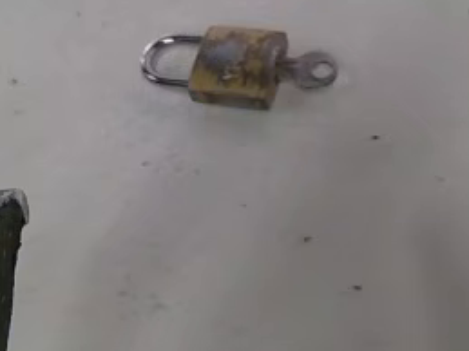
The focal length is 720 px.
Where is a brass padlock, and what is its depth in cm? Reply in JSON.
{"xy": [239, 67], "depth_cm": 18.5}
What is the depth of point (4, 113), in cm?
20.3
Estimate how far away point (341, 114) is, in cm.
18.1
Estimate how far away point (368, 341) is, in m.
0.15
